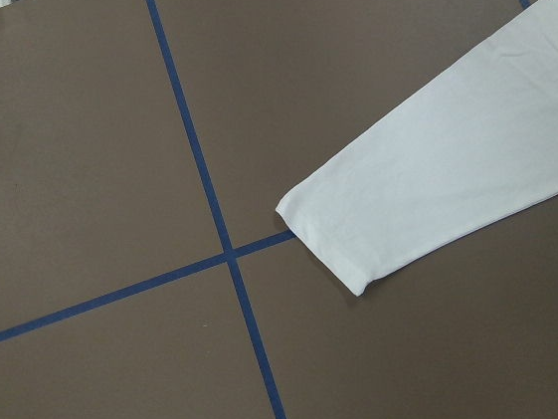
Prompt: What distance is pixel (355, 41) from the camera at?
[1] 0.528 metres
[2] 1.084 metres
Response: [1]

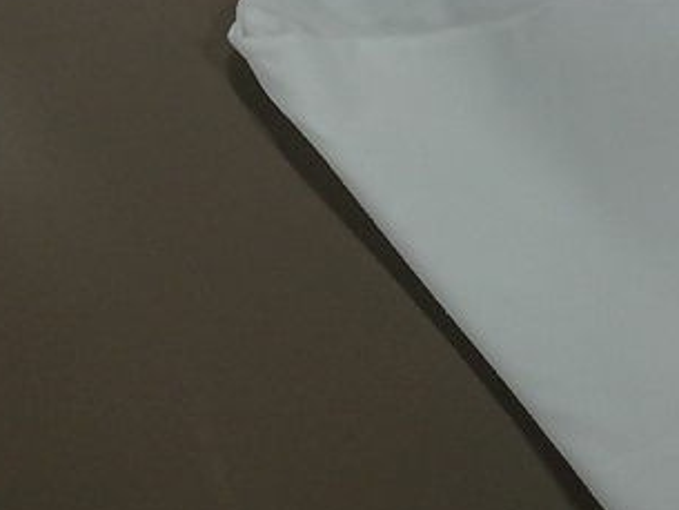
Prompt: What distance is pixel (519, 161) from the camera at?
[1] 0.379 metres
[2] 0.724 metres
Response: [1]

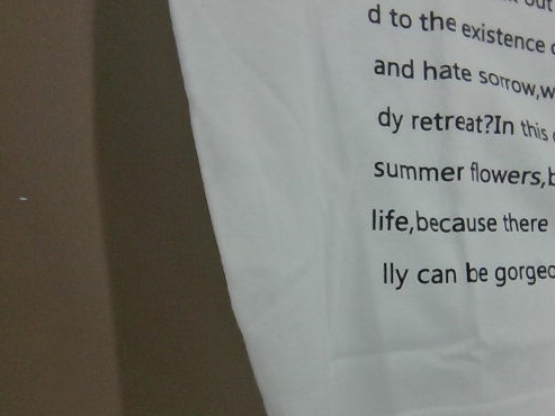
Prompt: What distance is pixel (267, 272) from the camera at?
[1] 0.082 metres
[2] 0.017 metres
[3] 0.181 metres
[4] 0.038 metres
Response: [3]

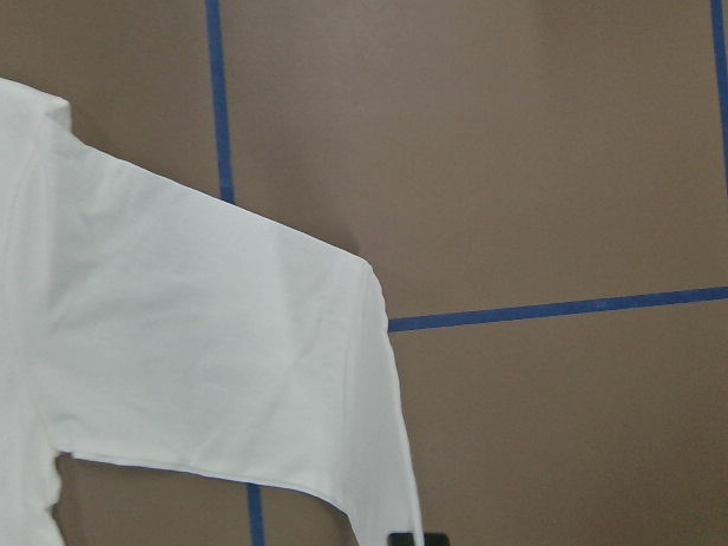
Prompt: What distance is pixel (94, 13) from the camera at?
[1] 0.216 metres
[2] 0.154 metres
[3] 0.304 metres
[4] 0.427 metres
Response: [4]

